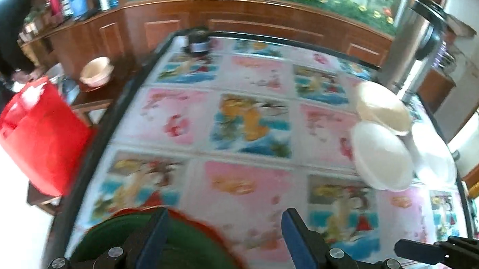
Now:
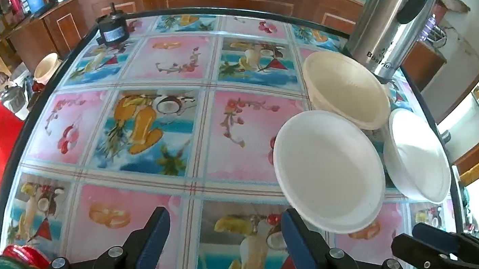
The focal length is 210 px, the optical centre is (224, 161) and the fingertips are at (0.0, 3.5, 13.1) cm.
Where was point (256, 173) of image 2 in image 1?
[336, 160]
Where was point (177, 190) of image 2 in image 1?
[288, 167]
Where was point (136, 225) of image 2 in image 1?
[261, 192]
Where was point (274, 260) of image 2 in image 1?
[354, 216]
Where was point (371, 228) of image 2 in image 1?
[406, 201]
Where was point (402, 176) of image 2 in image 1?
[421, 167]
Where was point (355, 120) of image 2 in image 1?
[393, 130]
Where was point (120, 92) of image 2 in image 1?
[222, 95]
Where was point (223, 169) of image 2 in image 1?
[315, 156]
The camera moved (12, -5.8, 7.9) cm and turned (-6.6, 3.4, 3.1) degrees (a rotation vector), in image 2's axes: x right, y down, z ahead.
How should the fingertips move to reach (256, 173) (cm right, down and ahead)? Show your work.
Same point in image 1: (336, 160)
Lens distortion: too large to triangulate
Depth by eye ≈ 22.1 cm
Right of the camera = (x - centre x) × depth / focal length = (256 - 224) × 22.1 / 210 = 3.4 cm
Down from the camera = (y - centre y) × depth / focal length = (173 - 161) × 22.1 / 210 = 1.3 cm
Offset = (right, down, depth) - fingertips = (3.4, 1.3, 22.1) - (0.0, 3.5, 13.1) = (3.4, -2.2, 9.0) cm
Between the fingers? no
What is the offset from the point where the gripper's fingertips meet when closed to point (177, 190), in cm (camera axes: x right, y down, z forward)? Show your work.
Same point in image 1: (288, 167)
Lens distortion: small
With the camera's turn undone = (288, 167) rotated by (6.6, -3.4, -3.1) degrees = (274, 140)
Parallax in x = 274 - 177 = 97 px
Pixels from centre = 274 - 224 = 50 px
Depth = (focal length × move right - pixels from centre × move ahead) / parallax = (210 × 12 - 50 × 7.9) / 97 = (2520 - 395) / 97 = 2125 / 97 = 21.9 cm
Right of the camera ≈ -5.1 cm
Down from the camera ≈ 3.1 cm
Offset = (right, down, depth) - fingertips = (-5.1, 3.1, 21.9) - (0.0, 3.5, 13.1) = (-5.1, -0.4, 8.8) cm
Between the fingers? no
